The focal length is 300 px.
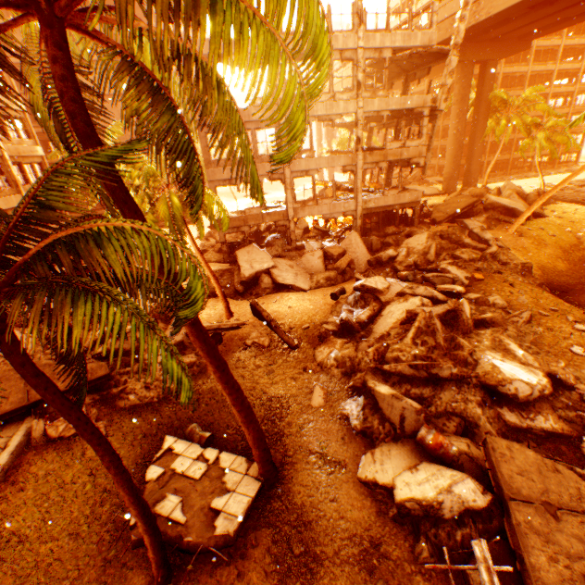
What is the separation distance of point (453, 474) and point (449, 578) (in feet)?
6.33

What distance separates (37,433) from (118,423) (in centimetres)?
227

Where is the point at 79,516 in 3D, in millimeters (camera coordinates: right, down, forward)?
(-5382, 5634, 7511)

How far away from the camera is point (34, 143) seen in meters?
22.6

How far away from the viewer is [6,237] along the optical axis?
3.05 m

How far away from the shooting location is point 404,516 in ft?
22.5

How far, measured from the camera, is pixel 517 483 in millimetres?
6555

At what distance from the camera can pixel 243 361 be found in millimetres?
12870

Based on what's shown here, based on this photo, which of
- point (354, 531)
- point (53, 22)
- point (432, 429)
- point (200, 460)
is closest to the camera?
point (53, 22)

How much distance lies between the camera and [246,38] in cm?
336

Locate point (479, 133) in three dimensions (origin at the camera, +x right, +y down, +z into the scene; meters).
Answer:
(21.86, -18.53, 34.39)

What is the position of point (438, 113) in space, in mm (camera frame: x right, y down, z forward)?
(9984, -12277, 20203)

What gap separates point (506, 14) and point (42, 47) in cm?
3342

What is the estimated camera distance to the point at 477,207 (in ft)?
80.7

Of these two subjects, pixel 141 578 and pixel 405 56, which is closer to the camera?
pixel 141 578

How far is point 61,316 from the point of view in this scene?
2.46 m

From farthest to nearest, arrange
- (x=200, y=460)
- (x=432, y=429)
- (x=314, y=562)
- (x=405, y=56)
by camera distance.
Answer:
(x=405, y=56)
(x=200, y=460)
(x=432, y=429)
(x=314, y=562)

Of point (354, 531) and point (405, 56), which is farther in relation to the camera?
point (405, 56)

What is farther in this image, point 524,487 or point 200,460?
point 200,460

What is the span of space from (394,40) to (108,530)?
25394 mm

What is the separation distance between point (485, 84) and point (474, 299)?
107 feet

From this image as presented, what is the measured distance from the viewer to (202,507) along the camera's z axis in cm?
728

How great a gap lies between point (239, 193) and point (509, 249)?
65.7 m
